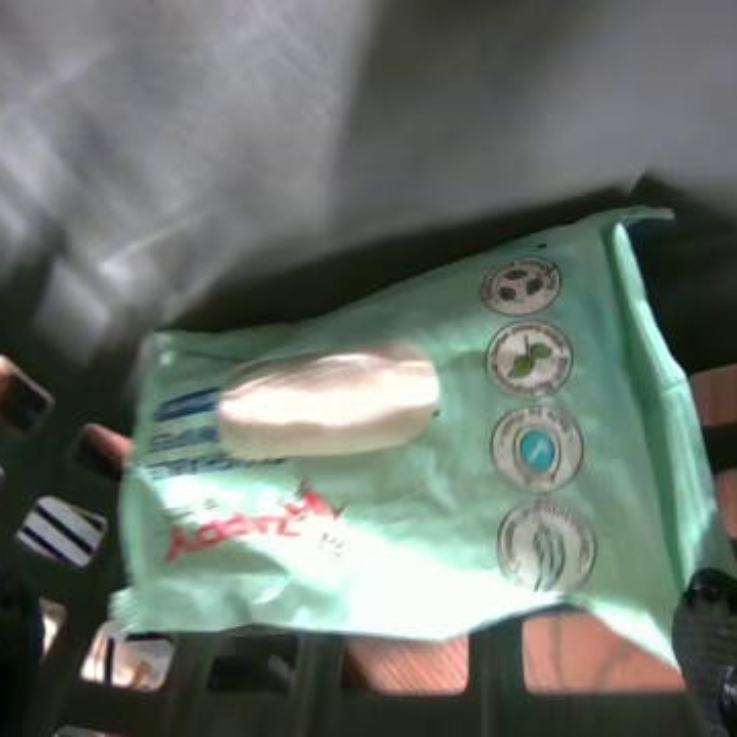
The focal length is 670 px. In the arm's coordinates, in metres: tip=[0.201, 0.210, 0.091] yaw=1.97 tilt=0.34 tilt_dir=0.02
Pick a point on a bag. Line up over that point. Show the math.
Bag: at (420, 469)
Where the gripper would land: (367, 474)
Offset right in the picture ≈ 0.009 m
Offset up in the picture ≈ 0.001 m
Picture right, in the arm's axes = (cos(yaw), sin(yaw)) = (cos(1.97), sin(1.97)) = (-0.389, 0.921)
Picture up, in the arm's axes = (-sin(yaw), cos(yaw)) = (-0.921, -0.389)
Move = offset right × picture right + offset up × picture up = 0.009 × (-0.389, 0.921) + 0.001 × (-0.921, -0.389) = (-0.004, 0.008) m
New position = tip + move = (0.201, 0.210) + (-0.004, 0.008) = (0.197, 0.218) m
Length of the move = √((-0.004)² + 0.008²) = 0.009 m
Lined up already (within 0.02 m)? 0.009 < 0.02, so yes
